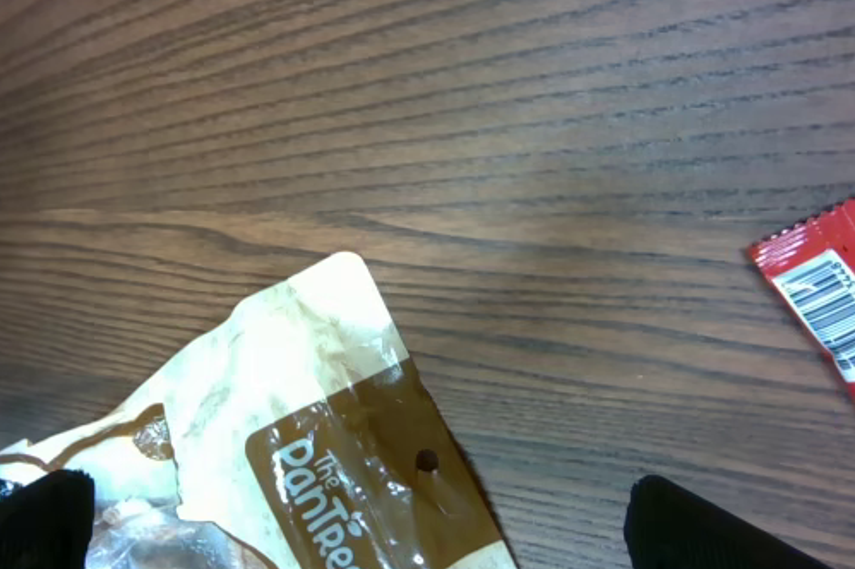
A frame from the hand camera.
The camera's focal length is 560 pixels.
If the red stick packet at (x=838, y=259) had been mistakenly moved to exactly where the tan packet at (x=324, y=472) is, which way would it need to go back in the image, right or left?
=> Right
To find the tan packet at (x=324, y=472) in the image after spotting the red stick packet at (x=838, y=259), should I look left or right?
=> Left
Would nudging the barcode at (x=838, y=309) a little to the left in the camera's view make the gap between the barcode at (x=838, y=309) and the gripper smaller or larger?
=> Smaller
